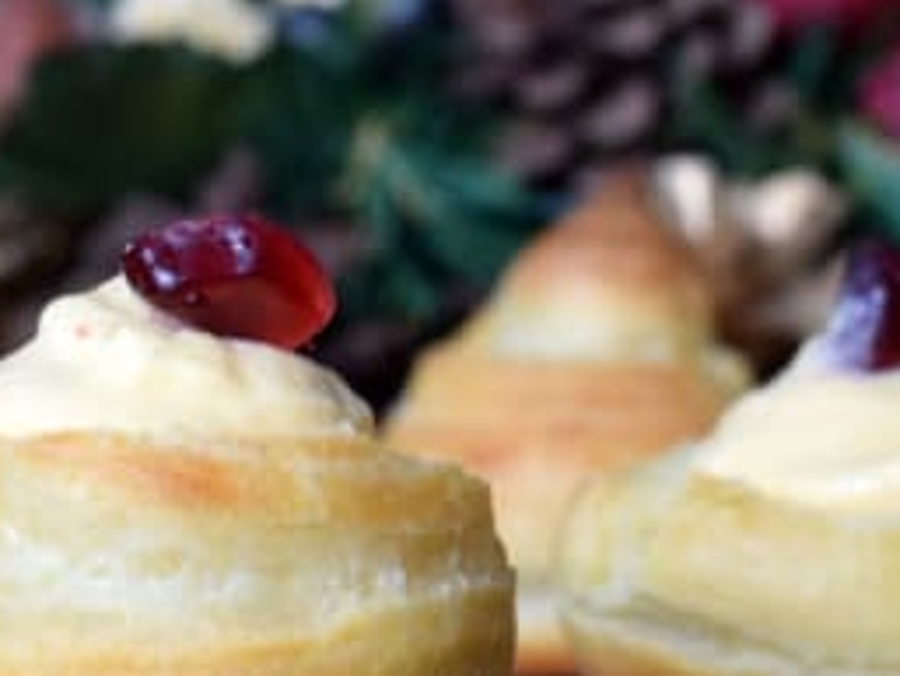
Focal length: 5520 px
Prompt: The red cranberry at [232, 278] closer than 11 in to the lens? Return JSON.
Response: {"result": false}

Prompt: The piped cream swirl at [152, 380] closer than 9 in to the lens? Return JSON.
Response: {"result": false}

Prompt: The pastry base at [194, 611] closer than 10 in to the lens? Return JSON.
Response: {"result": false}

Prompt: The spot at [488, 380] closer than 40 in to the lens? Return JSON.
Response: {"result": true}

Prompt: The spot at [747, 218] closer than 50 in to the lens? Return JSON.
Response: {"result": true}

